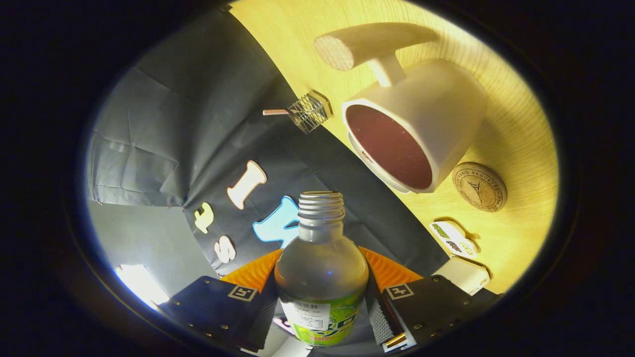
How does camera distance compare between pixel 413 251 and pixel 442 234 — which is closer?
pixel 442 234

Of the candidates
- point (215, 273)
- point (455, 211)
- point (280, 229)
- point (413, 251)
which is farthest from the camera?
point (215, 273)

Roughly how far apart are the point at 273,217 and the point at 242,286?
66.4 cm

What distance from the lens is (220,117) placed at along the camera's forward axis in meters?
0.65

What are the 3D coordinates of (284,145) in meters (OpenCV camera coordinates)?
(-0.183, -0.211, 0.728)

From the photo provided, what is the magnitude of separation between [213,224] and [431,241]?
116.5cm

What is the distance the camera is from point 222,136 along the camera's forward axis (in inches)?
29.38

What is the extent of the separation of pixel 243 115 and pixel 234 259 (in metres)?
0.91

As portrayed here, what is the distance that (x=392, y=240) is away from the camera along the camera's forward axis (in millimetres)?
548

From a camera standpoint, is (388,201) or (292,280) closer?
(292,280)

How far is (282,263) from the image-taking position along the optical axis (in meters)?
0.10

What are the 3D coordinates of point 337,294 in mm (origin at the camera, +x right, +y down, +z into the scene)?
(8, 75, 75)

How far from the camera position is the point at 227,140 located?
30.81 inches

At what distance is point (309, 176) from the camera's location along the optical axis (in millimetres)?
670

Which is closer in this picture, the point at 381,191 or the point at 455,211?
the point at 455,211

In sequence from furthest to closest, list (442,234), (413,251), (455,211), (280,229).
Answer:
(280,229) > (413,251) > (442,234) > (455,211)

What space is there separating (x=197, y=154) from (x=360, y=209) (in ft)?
3.15

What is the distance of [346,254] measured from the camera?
0.308 ft

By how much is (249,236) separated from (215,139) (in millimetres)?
637

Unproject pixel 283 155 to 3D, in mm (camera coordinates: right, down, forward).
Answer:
(-184, -154, 722)

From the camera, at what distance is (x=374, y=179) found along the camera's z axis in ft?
1.96

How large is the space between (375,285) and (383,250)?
560 millimetres

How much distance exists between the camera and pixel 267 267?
0.324 feet
